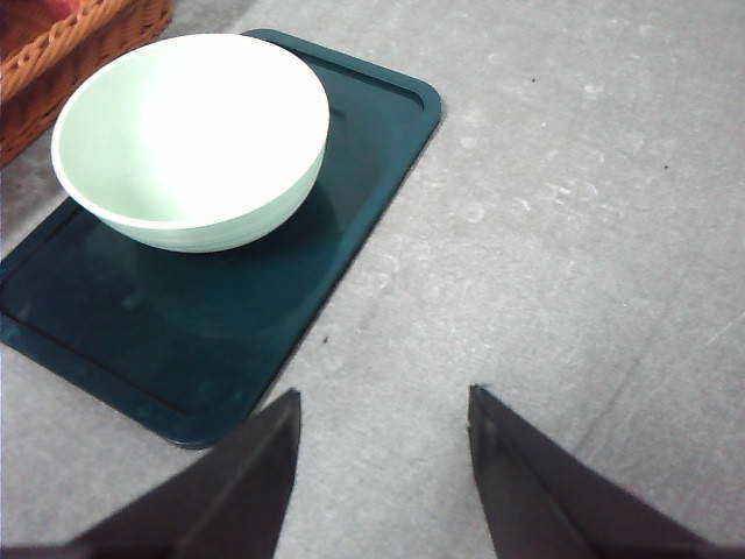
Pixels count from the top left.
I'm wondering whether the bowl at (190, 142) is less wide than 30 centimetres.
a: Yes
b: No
a
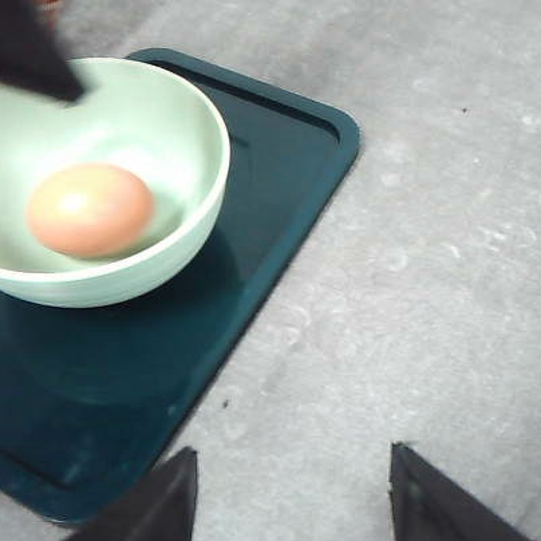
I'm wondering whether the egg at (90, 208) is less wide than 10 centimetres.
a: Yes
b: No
a
